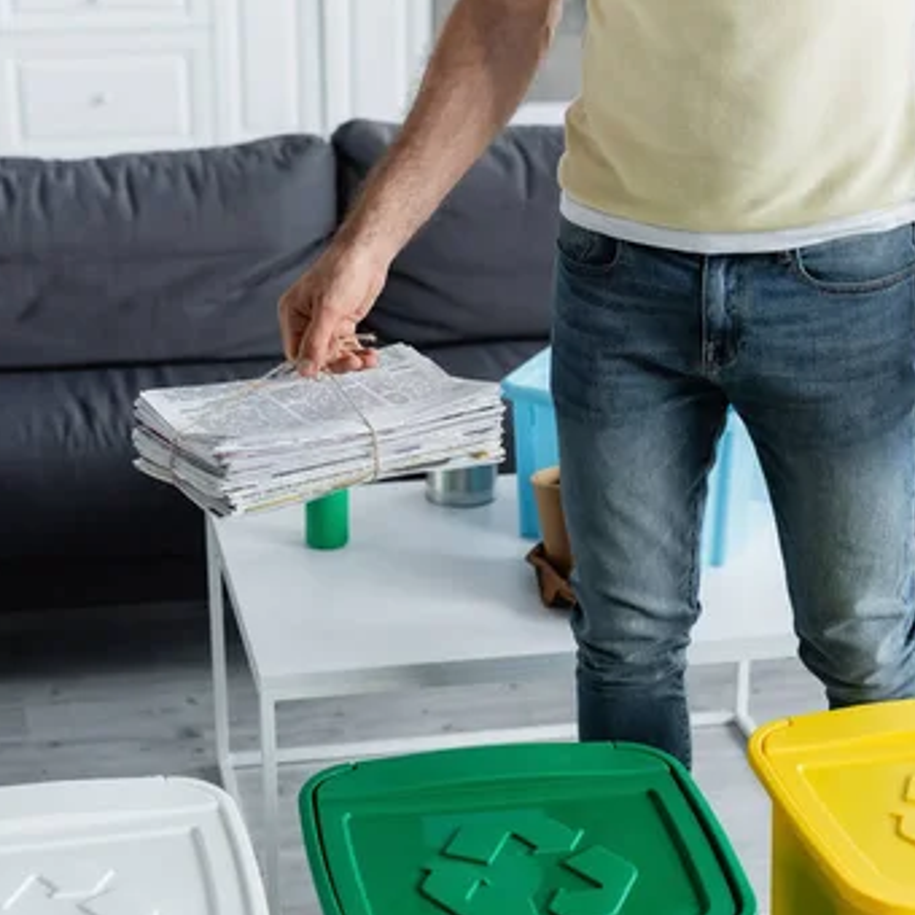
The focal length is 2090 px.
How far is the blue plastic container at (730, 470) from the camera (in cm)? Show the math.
Edge pixels: (514, 458), (757, 458)
Real size ≈ 28.7 cm
Size in the image = 757 - 514 = 243 px
Distance from the camera = focal length × real size / size in the image = 2090 × 28.7 / 243 = 246.8 cm
